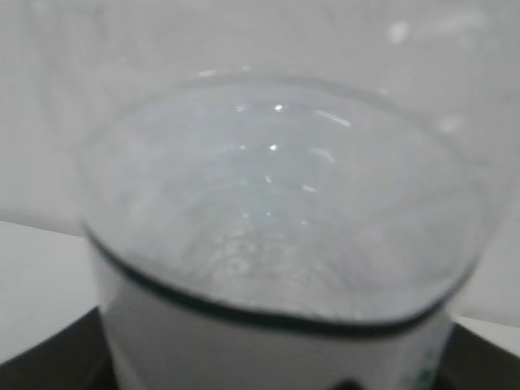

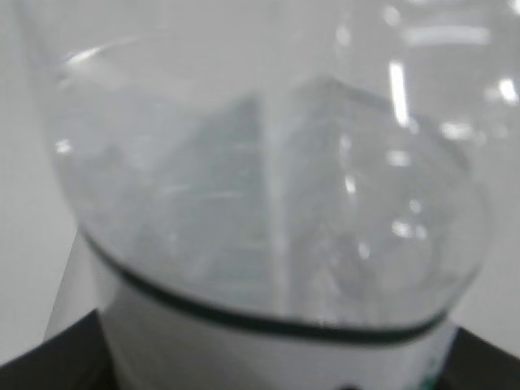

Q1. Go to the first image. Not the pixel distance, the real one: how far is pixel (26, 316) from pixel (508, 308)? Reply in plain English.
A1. About 45.5 centimeters, straight-line.

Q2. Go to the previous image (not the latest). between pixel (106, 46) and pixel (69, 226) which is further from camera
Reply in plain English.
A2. My answer is pixel (69, 226).

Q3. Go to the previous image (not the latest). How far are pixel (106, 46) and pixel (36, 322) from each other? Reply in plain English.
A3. It comes to 24.8 centimeters.

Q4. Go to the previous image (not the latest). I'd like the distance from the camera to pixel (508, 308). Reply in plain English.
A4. Maybe 40.3 centimeters.

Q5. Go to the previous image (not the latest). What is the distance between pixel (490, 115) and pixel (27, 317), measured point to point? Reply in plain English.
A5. Roughly 43.1 centimeters.

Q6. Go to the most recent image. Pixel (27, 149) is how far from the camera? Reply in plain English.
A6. Roughly 38.1 centimeters from the viewpoint.

